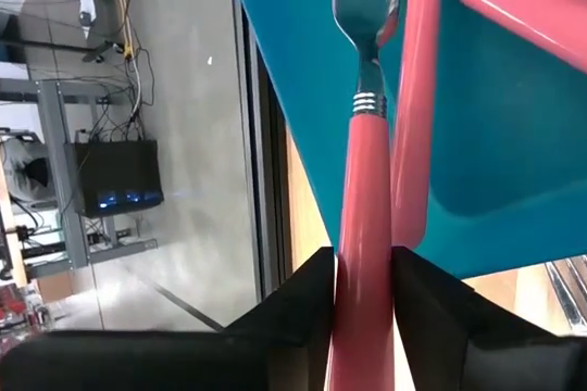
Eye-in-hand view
distance gripper fingertips→the blue bin near (553, 153) (cm)?
8.4 cm
